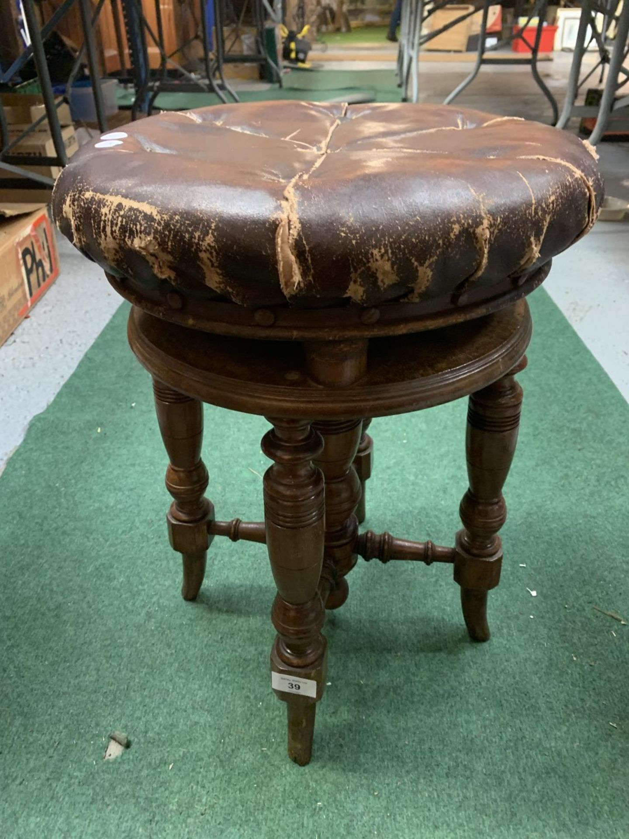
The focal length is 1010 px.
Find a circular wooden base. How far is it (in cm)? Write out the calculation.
Pixel: (303, 397)
Edges: (148, 370), (521, 356)
Size in the image = √((521 - 148)² + (370 - 356)²) = 373 px
Physical size ≈ 28.4 cm
Depth = focal length · physical size / size in the image = 1010 · 28.4 / 373 = 76.9 cm
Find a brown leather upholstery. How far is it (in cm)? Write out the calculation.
Pixel: (326, 202)
Edges: (53, 206), (599, 198)
Size in the image = √((599 - 53)² + (206 - 198)²) = 546 px
Physical size ≈ 37.2 cm
Depth = focal length · physical size / size in the image = 1010 · 37.2 / 546 = 68.8 cm
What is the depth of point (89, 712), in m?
0.988
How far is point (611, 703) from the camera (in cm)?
99.6
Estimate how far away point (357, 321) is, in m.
0.704
